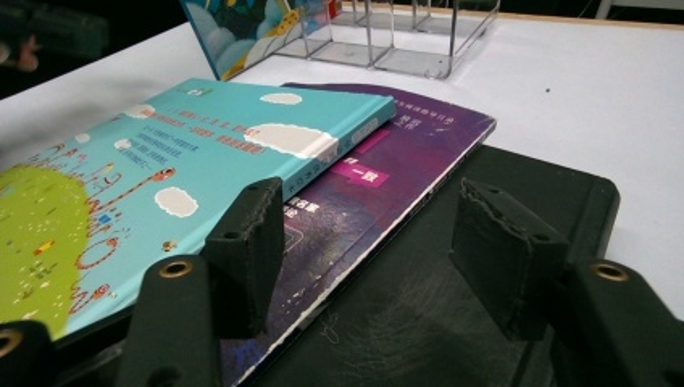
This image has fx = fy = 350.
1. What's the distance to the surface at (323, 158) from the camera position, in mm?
around 164 mm
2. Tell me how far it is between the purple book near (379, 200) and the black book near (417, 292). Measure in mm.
around 43 mm
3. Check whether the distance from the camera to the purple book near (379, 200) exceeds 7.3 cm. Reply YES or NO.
YES
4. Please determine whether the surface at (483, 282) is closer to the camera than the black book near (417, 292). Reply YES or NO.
YES
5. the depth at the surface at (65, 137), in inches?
around 12.9 in
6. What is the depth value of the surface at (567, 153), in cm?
around 22.5 cm
